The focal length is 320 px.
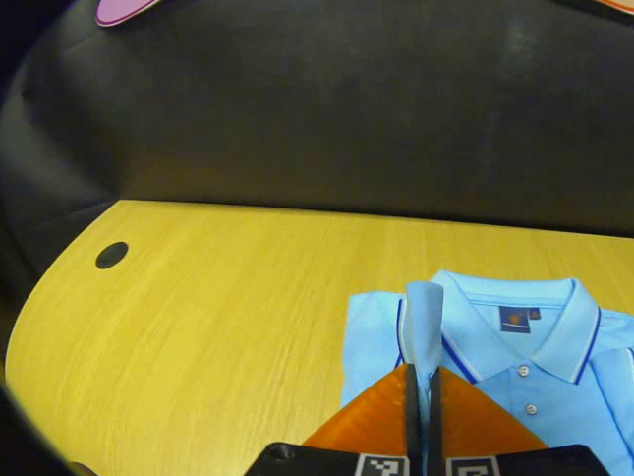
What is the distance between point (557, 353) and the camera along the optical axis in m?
0.159

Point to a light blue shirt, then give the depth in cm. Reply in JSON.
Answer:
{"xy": [588, 377], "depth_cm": 13.9}

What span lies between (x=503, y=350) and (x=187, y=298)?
27.3cm

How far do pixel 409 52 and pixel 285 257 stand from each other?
0.793 ft

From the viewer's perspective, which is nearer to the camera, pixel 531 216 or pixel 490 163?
pixel 490 163

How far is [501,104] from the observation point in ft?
0.747

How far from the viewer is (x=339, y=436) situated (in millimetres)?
83

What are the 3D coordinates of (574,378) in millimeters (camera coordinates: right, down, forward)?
(167, 115, 142)

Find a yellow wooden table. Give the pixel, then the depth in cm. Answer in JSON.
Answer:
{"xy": [214, 336], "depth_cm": 23.8}

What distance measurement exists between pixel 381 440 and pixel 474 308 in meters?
0.170

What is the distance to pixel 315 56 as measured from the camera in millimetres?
242

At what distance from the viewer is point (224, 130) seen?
0.317 metres

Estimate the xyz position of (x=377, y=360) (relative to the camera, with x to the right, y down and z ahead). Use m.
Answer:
(0.035, 0.091, 0.189)

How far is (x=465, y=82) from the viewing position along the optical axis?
22.4 centimetres

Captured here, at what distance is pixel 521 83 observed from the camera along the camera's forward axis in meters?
0.206

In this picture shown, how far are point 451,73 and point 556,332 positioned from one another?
263 millimetres

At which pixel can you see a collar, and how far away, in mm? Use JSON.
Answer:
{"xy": [523, 332], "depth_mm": 190}

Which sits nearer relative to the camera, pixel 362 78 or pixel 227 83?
pixel 362 78

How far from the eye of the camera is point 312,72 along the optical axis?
0.831ft

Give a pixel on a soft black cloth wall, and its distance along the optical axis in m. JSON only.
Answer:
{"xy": [410, 111], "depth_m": 0.260}

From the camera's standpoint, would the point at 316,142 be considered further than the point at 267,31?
Yes
